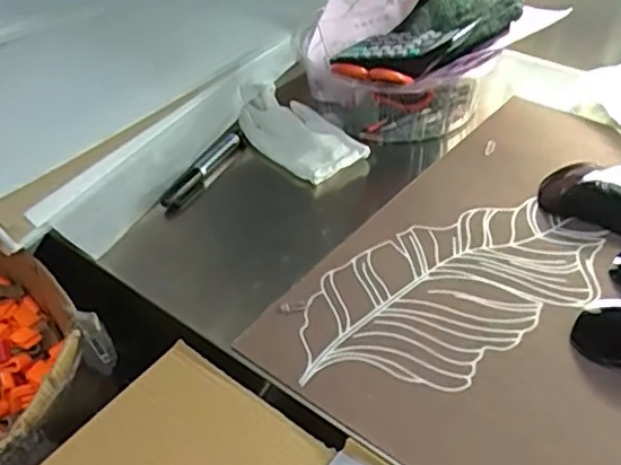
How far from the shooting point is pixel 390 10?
87.3 centimetres

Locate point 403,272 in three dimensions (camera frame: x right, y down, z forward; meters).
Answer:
(0.081, 0.035, 0.565)

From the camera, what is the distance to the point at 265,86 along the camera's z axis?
770 millimetres

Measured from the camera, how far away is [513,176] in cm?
67.8

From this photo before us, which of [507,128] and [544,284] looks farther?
[507,128]

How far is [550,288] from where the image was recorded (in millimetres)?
550

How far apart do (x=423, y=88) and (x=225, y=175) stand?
23.5 cm

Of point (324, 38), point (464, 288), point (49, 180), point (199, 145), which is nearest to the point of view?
point (464, 288)

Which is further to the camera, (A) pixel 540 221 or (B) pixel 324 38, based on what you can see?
(B) pixel 324 38

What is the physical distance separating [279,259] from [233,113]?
221mm

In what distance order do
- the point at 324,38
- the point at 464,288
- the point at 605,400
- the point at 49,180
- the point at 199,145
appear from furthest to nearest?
the point at 324,38 > the point at 199,145 > the point at 49,180 > the point at 464,288 > the point at 605,400

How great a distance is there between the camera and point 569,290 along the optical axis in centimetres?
54.5

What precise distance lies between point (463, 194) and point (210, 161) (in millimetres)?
268

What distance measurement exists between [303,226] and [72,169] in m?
0.227

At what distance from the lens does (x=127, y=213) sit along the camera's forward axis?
66.5cm

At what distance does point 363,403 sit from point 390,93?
353 millimetres

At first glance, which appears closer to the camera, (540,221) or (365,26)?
(540,221)

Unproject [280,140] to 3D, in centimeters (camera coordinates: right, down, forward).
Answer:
(-3.3, -10.1, 70.7)

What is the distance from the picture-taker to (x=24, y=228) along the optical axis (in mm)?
571

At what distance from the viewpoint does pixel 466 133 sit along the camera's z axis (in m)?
0.765

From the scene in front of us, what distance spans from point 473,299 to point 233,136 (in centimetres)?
33.2

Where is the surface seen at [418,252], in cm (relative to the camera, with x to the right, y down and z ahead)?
(9.8, 1.8, 58.5)

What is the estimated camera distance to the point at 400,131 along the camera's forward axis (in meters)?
0.741
